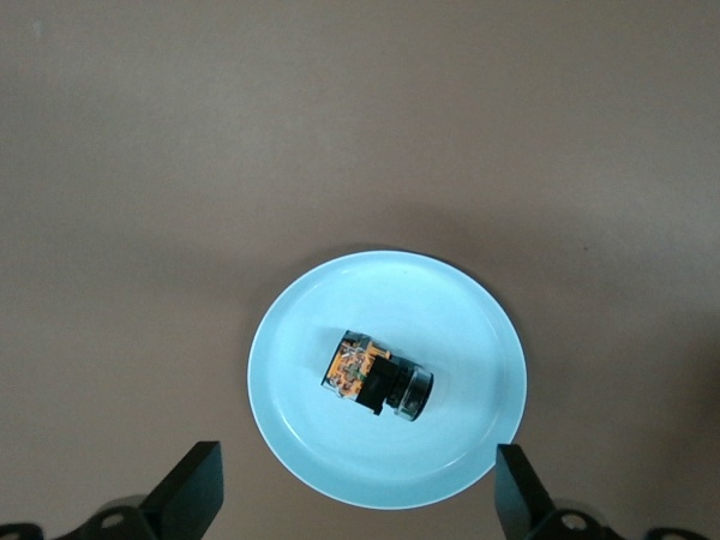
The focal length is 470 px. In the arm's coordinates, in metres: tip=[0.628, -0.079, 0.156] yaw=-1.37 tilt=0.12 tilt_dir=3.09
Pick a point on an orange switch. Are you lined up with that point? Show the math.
Orange switch: pixel (377, 377)
Spot straight below the gripper: (379, 338)
Gap right in the picture ≈ -0.001 m
Gap up in the picture ≈ -0.018 m
Picture right, in the arm's axes = (cos(yaw), sin(yaw)) = (cos(-1.37), sin(-1.37)) = (0.199, -0.980)
Picture up, in the arm's axes = (-sin(yaw), cos(yaw)) = (0.980, 0.199)
Move = gap right · picture right + gap up · picture up = -0.001 · (0.199, -0.980) + (-0.018) · (0.980, 0.199) = (-0.018, -0.003) m
Target = tip + move = (0.628, -0.079) + (-0.018, -0.003) = (0.610, -0.082) m
Distance to move = √((-0.018)² + (-0.003)²) = 0.018 m
Lined up (within 0.02 m)? 0.018 < 0.02, so yes
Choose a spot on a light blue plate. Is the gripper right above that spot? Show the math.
Light blue plate: pixel (456, 311)
Spot straight below the gripper: (379, 338)
Gap right in the picture ≈ 0.051 m
Gap up in the picture ≈ 0.019 m
Picture right, in the arm's axes = (cos(yaw), sin(yaw)) = (cos(-1.37), sin(-1.37)) = (0.199, -0.980)
Picture up, in the arm's axes = (-sin(yaw), cos(yaw)) = (0.980, 0.199)
Move = gap right · picture right + gap up · picture up = 0.051 · (0.199, -0.980) + 0.019 · (0.980, 0.199) = (0.029, -0.046) m
Target = tip + move = (0.628, -0.079) + (0.029, -0.046) = (0.657, -0.125) m
Distance to move = √(0.029² + (-0.046)²) = 0.054 m
Lined up (within 0.02 m)? 0.054 ≥ 0.02, so no
